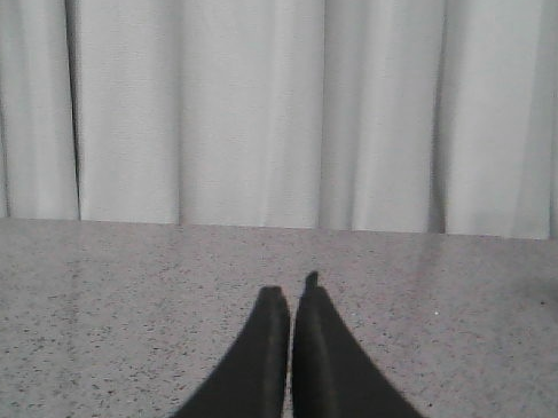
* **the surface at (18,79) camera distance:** 57.5 cm
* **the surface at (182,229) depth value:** 61.7 cm
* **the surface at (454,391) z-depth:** 37.1 cm
